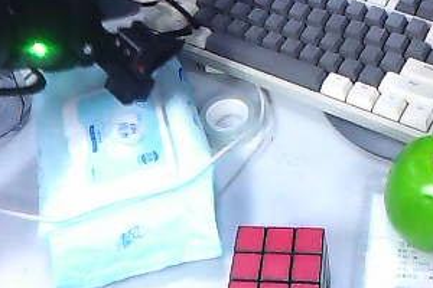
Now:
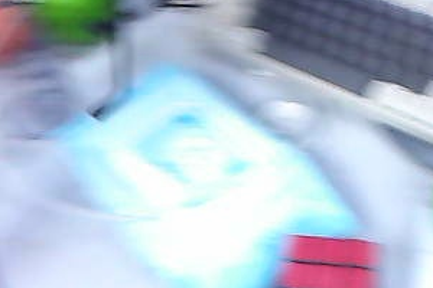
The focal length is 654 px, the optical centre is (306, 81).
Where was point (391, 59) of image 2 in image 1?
[332, 49]
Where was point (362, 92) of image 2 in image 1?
[305, 83]
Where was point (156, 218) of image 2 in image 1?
[104, 215]
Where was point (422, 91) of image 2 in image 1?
[365, 80]
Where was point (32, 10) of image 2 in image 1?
out of view
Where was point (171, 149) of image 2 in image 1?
[117, 146]
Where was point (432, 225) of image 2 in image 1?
[378, 210]
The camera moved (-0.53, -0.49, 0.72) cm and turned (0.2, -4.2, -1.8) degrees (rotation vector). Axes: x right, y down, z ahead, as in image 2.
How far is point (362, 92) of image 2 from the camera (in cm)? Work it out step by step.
Match in image 1: (305, 83)
Lens distortion: small
With the camera's turn undone = (305, 83) rotated by (-0.2, 4.2, 1.8) degrees = (353, 86)
Parallax in x = 353 − 362 = -9 px, too small to triangulate
Depth ≈ 53.1 cm
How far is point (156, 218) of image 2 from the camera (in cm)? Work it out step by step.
Match in image 1: (104, 215)
Lens distortion: small
With the camera's turn undone = (104, 215) rotated by (-0.2, 4.2, 1.8) degrees = (151, 209)
Parallax in y = 209 − 218 = -9 px, too small to triangulate
Depth ≈ 46.5 cm
